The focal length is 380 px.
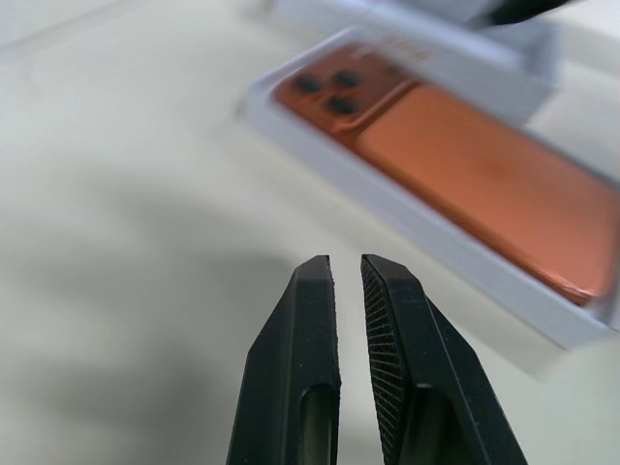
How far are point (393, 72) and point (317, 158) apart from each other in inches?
2.61

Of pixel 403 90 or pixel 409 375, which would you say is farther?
pixel 403 90

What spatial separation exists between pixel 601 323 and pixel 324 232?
0.101 m

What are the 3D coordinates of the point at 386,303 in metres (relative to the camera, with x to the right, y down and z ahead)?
(0.014, 0.013, 0.071)

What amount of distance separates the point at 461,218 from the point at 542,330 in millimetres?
53

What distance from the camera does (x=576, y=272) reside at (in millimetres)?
133

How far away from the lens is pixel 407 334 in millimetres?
65

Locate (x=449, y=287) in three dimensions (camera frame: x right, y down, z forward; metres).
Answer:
(0.055, 0.021, 0.150)

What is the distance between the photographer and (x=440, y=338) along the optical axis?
0.065 metres

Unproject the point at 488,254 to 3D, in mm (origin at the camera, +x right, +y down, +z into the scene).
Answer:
(64, 7, 137)

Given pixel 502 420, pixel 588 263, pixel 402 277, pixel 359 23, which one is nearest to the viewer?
pixel 502 420

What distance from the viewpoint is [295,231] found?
0.151 meters

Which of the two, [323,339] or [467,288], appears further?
[467,288]

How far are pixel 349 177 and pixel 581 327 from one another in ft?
0.329

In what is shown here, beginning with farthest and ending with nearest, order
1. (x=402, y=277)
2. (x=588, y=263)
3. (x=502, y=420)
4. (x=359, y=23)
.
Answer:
1. (x=359, y=23)
2. (x=588, y=263)
3. (x=402, y=277)
4. (x=502, y=420)

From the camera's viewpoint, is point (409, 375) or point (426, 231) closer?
point (409, 375)

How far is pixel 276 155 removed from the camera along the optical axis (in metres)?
0.175

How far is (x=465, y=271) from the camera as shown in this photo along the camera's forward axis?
14.8 centimetres

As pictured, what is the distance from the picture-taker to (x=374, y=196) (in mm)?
155

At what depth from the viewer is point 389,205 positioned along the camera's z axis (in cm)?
15.2

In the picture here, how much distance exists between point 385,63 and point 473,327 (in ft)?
0.437

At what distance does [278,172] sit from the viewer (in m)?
0.168

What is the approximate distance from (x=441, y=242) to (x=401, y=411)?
9.7cm
